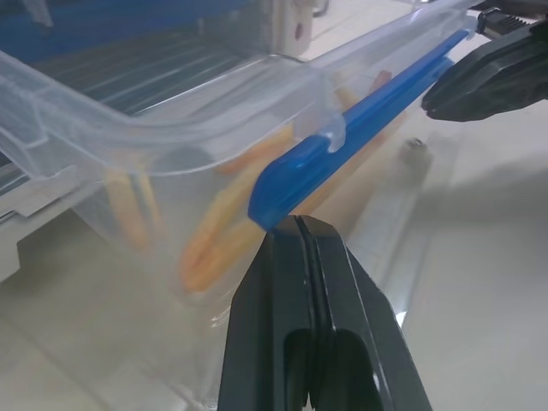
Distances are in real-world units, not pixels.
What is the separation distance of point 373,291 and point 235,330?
0.090ft

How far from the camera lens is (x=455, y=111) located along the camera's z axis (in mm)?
181

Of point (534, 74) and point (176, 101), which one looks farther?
point (176, 101)

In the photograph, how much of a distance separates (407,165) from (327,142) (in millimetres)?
143

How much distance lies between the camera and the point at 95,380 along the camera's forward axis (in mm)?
120

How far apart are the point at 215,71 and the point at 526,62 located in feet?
0.652

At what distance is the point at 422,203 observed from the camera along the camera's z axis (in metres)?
0.191

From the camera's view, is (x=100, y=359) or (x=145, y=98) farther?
(x=145, y=98)

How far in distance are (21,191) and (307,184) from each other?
0.113m

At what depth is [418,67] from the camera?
14.9 centimetres

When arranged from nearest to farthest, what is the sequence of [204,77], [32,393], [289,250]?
[289,250]
[32,393]
[204,77]

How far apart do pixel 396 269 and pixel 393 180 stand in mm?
68

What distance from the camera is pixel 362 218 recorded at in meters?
0.183

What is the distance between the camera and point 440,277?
15.4cm

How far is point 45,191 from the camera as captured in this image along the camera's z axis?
0.129 metres

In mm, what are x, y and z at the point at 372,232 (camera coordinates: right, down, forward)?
(51, 13, 176)

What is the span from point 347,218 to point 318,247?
0.115 metres

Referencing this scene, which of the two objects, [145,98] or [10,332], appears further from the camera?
[145,98]

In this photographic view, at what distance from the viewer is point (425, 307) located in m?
0.143

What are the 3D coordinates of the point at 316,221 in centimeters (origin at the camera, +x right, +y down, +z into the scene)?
(1.0, 0.4, 8.4)

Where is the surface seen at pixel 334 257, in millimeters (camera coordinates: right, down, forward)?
(13, 11, 71)

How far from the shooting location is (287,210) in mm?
89

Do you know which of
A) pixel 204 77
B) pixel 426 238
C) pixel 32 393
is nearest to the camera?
pixel 32 393
